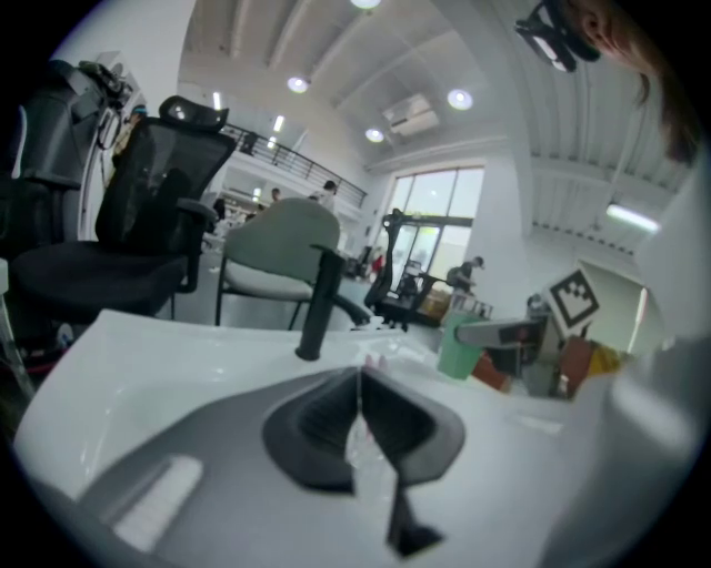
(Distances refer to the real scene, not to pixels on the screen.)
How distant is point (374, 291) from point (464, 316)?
99.8cm

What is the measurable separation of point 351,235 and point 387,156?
11.242 ft

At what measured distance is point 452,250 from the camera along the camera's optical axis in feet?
13.26

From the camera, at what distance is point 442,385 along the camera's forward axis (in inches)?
11.63

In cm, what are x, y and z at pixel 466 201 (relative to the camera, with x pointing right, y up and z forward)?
(298.6, 227.1, 385.7)

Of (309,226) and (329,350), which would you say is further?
(309,226)

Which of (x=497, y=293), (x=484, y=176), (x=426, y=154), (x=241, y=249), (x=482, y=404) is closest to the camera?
(x=482, y=404)

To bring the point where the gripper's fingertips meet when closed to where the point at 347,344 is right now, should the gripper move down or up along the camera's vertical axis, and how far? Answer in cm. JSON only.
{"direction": "down", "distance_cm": 7.7}

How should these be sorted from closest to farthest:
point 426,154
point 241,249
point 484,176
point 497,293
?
point 241,249 < point 497,293 < point 484,176 < point 426,154

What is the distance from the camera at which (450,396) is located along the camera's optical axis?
261 mm

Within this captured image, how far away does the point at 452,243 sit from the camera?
4.06m

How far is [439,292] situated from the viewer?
337.8cm

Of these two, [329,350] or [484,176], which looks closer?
[329,350]

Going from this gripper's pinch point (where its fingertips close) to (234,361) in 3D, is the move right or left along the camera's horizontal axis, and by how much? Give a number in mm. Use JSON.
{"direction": "left", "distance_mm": 174}

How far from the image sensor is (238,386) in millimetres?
154

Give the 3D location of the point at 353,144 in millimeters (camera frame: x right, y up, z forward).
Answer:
(-132, 5291, 5279)

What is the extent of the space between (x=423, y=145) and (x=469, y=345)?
6209 mm

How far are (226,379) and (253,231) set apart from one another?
0.46 metres

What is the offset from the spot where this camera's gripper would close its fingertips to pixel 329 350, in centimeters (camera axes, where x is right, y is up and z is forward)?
(-6.1, -7.3, 19.2)

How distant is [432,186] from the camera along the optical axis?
15.366 ft

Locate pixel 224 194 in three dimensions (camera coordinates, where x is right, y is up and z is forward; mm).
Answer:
(-3868, 2612, 3798)

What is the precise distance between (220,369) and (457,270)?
11.148 feet

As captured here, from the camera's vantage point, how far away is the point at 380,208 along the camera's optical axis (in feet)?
18.91

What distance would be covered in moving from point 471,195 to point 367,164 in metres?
4.17

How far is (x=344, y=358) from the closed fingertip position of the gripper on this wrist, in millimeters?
206

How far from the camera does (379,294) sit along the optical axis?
1.15 m

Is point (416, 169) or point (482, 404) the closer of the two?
point (482, 404)
